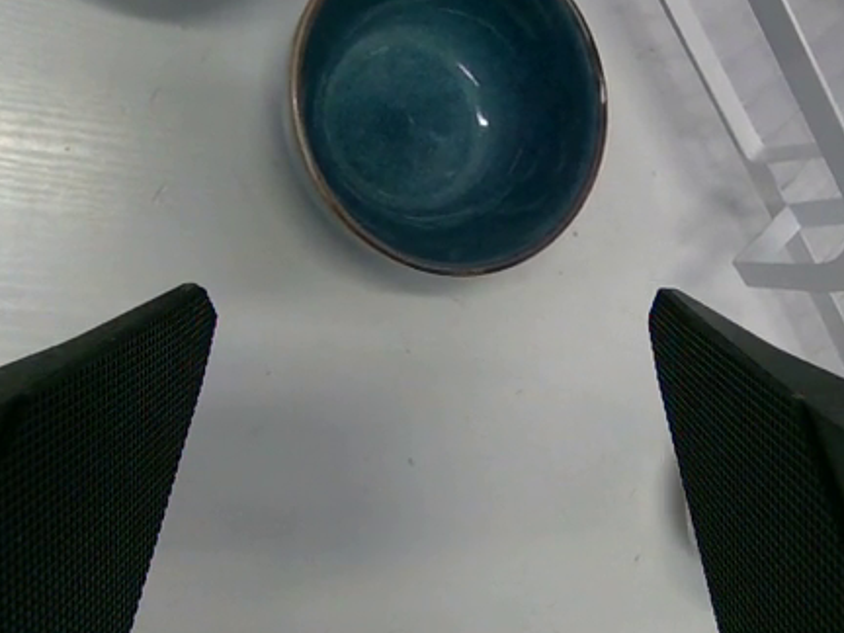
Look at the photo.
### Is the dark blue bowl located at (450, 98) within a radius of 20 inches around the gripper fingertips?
Yes.

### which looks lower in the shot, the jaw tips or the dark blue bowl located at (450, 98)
The jaw tips.

